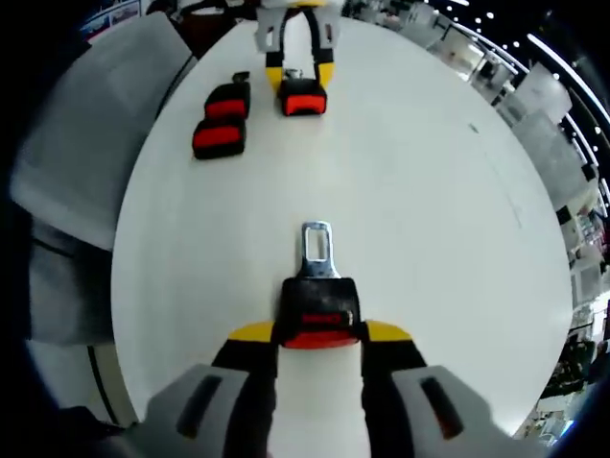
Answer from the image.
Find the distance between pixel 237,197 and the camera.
Approx. 6.5 inches.
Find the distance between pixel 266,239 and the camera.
Approx. 6.1 inches.
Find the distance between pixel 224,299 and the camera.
Approx. 5.2 inches.
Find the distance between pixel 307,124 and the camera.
Approx. 8.3 inches.
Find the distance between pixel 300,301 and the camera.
Approx. 4.6 inches.
